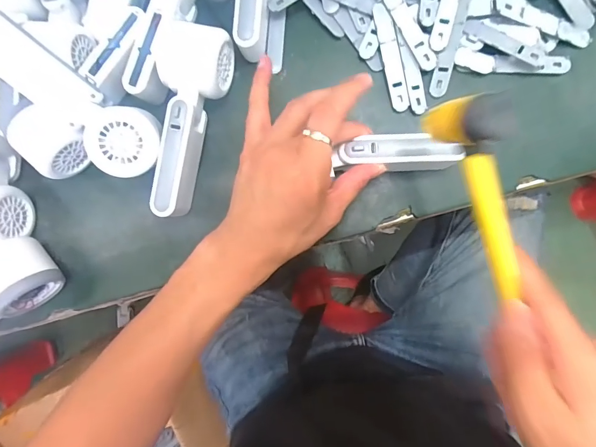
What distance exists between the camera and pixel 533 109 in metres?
0.334

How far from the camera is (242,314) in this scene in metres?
0.549

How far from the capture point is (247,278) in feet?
0.920

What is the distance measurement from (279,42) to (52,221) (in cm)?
28.1

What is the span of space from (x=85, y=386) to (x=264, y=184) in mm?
183

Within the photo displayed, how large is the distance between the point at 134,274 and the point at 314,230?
0.206 meters

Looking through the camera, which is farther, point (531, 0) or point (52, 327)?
point (52, 327)

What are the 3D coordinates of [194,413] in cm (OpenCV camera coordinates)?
(-15.9, 29.2, 57.4)

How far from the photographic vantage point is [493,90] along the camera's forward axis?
0.335m

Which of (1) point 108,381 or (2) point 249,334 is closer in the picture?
(1) point 108,381

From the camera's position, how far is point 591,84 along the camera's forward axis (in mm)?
331

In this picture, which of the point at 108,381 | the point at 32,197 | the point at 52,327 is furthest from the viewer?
the point at 52,327

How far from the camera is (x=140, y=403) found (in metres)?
0.268

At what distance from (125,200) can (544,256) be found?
45.29 inches

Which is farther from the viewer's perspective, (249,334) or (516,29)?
(249,334)

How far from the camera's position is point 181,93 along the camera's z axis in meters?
0.323

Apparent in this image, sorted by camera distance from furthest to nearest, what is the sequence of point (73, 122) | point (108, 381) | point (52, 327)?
point (52, 327) → point (73, 122) → point (108, 381)

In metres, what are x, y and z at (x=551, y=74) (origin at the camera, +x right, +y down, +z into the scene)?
(0.224, -0.132, 0.330)

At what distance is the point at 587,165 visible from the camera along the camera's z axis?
13.10 inches

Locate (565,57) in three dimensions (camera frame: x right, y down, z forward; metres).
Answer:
(0.234, -0.145, 0.327)

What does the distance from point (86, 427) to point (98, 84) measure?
0.875 feet

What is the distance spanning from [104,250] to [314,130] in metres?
0.250

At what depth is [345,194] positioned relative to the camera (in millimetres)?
294
